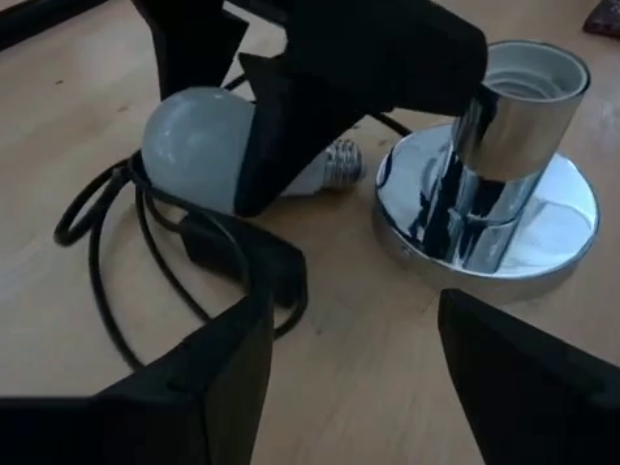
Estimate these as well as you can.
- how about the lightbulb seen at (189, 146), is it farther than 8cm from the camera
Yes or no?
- yes
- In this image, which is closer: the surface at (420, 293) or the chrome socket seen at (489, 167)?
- the chrome socket seen at (489, 167)
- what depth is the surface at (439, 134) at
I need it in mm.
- 225mm
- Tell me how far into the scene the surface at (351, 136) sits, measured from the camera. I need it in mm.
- 261mm
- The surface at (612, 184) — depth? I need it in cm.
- 22cm
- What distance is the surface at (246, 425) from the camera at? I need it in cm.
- 8cm
